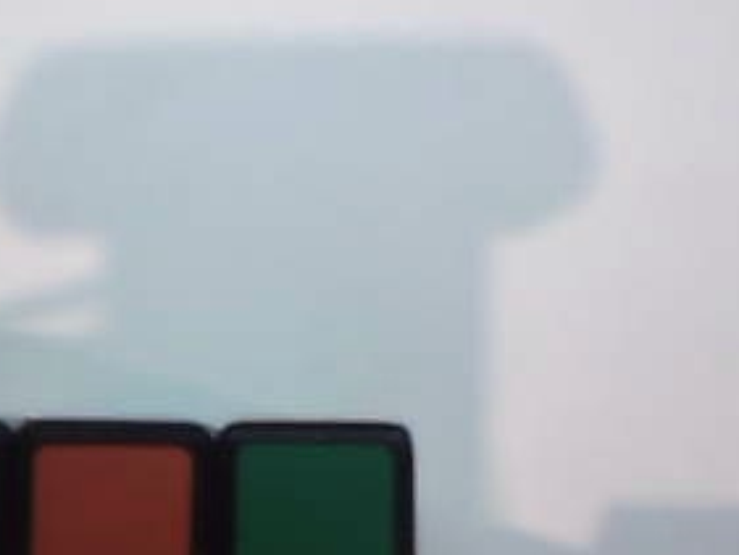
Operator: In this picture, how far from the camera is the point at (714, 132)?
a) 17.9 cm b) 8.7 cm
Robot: a
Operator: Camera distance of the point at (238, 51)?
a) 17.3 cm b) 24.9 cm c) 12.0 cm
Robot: a
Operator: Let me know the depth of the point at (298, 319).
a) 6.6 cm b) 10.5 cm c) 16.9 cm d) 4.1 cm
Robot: c
